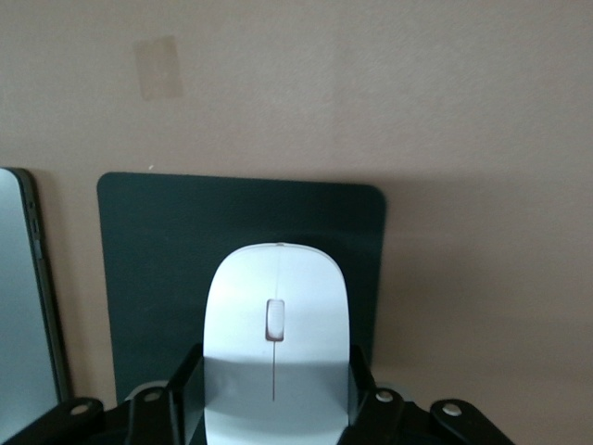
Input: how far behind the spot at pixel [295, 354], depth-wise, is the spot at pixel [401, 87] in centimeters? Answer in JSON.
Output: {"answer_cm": 3.8}
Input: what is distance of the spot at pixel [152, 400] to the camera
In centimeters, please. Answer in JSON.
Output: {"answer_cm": 11.1}
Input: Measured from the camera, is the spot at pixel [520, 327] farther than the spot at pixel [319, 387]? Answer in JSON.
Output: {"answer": true}
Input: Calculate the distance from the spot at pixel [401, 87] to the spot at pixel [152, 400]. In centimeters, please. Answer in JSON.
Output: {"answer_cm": 16.8}
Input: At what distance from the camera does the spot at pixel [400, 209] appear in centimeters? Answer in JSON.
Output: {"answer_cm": 18.8}
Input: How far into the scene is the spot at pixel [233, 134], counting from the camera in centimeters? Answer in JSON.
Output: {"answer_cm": 18.9}
